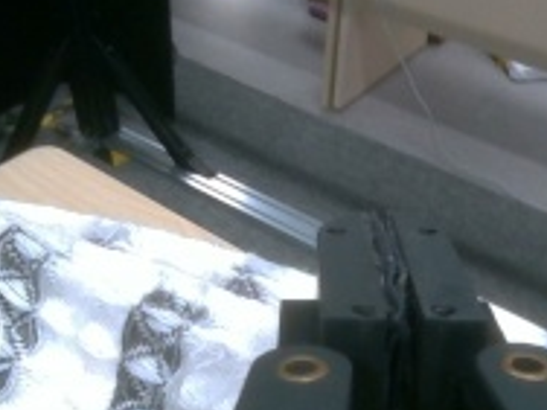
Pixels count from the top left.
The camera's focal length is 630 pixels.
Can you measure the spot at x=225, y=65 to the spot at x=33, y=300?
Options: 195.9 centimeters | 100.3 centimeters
195.9 centimeters
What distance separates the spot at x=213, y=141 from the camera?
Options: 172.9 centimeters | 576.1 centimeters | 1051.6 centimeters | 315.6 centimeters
172.9 centimeters
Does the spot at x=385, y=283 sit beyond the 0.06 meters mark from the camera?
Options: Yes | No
Yes
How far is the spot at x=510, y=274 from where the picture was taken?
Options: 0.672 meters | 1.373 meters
1.373 meters
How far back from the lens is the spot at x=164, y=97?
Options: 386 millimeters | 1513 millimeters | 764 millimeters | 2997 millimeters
1513 millimeters
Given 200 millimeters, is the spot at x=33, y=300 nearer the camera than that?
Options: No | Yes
Yes
